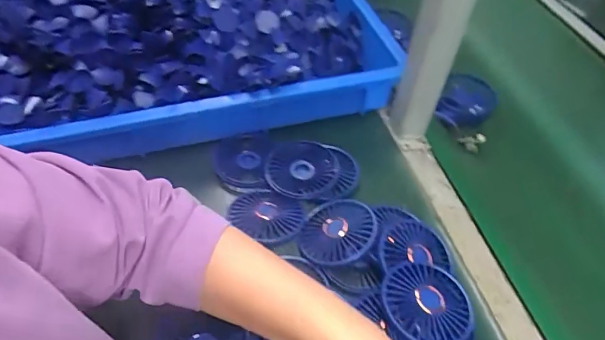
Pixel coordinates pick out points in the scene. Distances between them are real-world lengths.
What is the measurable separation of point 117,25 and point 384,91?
338mm

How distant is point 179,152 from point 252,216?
16.0 centimetres

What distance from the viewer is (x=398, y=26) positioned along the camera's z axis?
0.714m

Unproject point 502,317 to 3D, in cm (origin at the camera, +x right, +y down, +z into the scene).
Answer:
(20.3, 15.0, 44.0)

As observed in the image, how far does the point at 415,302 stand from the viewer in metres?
0.405

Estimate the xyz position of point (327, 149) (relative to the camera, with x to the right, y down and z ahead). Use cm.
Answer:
(3.2, -2.6, 55.3)

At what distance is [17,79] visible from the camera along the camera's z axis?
0.532 metres

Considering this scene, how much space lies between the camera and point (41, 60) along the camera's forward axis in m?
0.543

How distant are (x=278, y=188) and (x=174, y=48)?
212 mm

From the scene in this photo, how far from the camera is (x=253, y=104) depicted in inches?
20.76

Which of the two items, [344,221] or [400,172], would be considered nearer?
[344,221]

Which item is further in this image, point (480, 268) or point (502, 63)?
point (502, 63)

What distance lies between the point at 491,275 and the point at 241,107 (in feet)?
1.123

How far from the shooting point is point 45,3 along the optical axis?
55.8cm

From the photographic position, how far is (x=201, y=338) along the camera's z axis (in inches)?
16.10

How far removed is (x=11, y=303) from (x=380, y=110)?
0.501 metres

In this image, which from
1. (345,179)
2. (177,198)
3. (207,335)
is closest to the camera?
(177,198)

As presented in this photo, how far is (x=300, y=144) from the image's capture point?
0.552 meters

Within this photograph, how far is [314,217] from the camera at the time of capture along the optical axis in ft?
1.633

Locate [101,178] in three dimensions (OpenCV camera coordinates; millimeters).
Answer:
(-142, 6, 305)

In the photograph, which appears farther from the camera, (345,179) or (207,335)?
(345,179)

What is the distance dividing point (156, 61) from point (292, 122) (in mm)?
187

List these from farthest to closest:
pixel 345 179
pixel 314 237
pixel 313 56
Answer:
pixel 313 56 → pixel 345 179 → pixel 314 237
